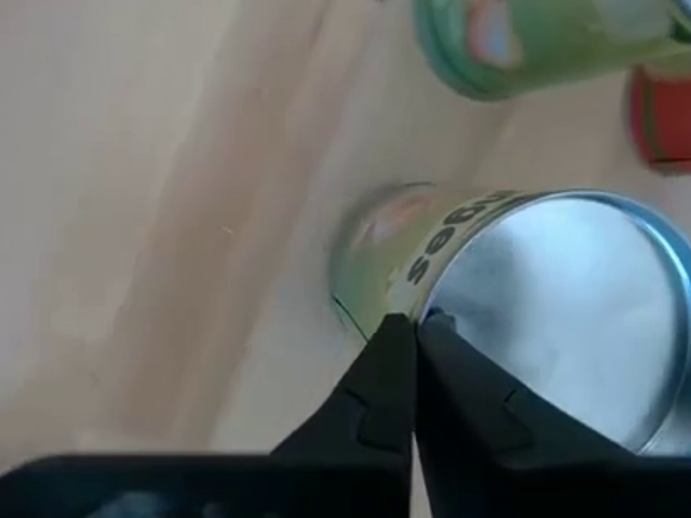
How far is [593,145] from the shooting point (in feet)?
0.787

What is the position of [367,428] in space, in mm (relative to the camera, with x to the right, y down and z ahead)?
(3, 20, 63)

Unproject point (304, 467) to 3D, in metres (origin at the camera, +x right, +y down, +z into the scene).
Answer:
(-0.003, 0.013, 0.035)

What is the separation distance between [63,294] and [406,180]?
0.206 meters

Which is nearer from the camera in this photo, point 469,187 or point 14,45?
point 469,187

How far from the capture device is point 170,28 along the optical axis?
305mm

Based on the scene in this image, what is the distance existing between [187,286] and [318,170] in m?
0.161

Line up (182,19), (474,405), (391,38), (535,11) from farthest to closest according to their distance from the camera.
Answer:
(182,19)
(391,38)
(535,11)
(474,405)

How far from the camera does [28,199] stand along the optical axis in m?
0.288

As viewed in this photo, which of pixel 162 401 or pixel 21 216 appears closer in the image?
pixel 21 216

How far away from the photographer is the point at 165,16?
0.303 meters

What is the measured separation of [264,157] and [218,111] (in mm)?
37

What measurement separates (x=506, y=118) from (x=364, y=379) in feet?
0.569

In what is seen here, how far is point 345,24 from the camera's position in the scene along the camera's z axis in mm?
343

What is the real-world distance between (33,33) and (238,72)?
0.107 m

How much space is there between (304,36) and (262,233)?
12.3 centimetres

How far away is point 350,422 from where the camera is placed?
6.5 cm

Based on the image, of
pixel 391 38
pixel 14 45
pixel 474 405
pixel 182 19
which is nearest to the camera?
pixel 474 405

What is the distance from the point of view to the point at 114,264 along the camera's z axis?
1.009ft

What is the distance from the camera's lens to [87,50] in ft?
0.953

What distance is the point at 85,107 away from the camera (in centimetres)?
29.3

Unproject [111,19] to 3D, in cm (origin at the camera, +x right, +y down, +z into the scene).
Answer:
(-12.6, -12.9, 29.3)

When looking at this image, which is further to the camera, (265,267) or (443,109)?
(265,267)
